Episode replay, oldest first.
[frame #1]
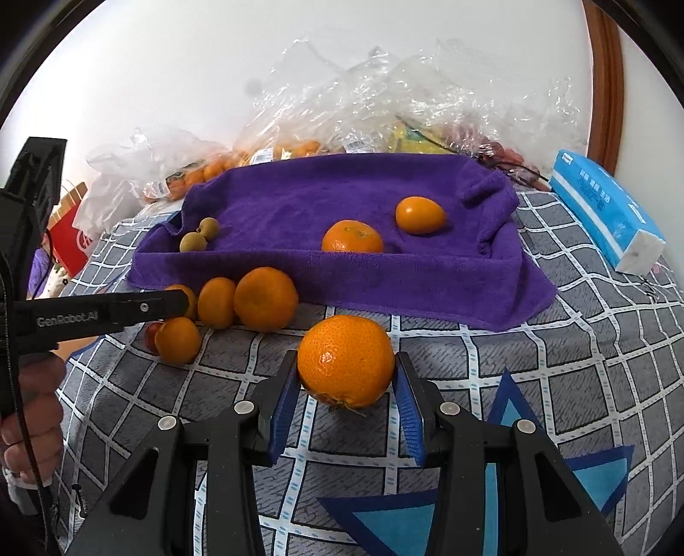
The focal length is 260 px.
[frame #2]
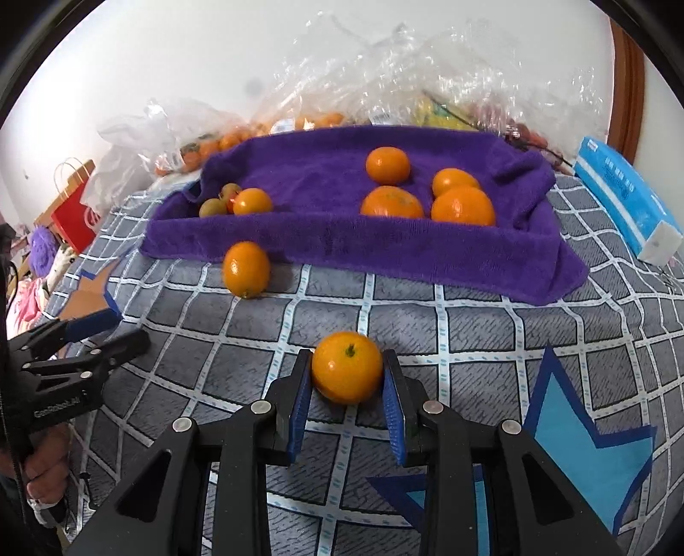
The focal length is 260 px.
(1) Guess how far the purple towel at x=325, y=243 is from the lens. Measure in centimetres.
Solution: 15.9
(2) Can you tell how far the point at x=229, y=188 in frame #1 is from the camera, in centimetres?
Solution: 32.2
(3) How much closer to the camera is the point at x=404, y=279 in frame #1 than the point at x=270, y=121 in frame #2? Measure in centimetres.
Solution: 21.5
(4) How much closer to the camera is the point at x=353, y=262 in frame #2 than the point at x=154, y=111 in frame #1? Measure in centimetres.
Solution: 22.2
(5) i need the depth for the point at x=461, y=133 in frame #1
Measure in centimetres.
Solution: 27.7
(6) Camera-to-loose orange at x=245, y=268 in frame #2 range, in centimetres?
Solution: 15.1
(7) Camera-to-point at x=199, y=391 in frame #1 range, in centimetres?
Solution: 13.5
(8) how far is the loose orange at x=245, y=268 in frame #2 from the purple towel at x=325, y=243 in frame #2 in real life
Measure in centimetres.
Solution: 5.1
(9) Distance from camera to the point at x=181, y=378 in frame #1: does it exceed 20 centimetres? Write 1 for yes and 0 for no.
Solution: 0
